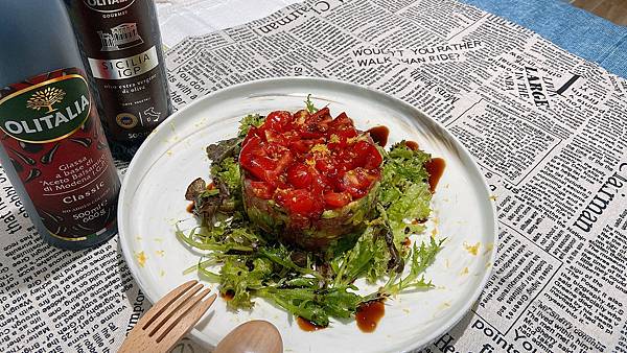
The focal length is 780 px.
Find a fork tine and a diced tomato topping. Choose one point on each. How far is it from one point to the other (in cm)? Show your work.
Fork tine: pixel (184, 322), depth ~ 43.1 cm
Diced tomato topping: pixel (309, 161), depth ~ 48.6 cm
Gap in the image plane ~ 11.3 cm
Depth gap = 48.6 - 43.1 = 5.5 cm
Distance = sqrt(gap in the image plane**2 + depth gap**2) = sqrt(11.3**2 + 5.5**2) = 12.6 cm
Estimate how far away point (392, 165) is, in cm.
54.8
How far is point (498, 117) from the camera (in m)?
0.629
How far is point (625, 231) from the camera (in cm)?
53.6
